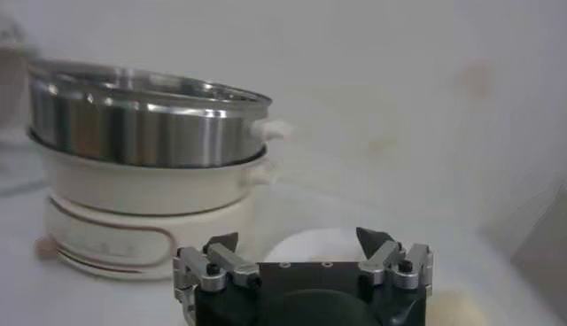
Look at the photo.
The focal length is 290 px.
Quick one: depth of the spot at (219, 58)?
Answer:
About 0.705 meters.
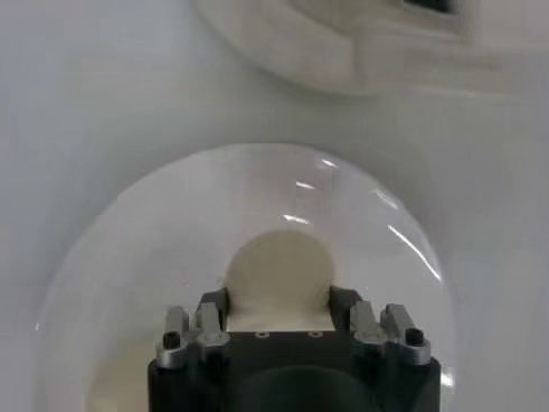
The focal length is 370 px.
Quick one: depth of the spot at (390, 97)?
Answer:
About 0.317 meters.
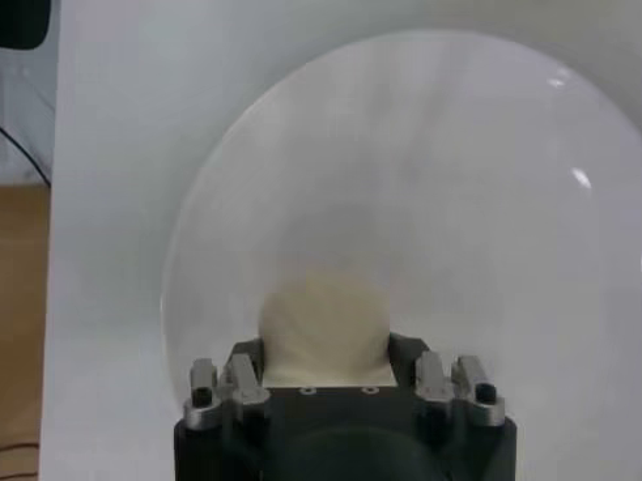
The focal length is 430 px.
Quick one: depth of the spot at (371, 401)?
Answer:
About 0.155 meters.
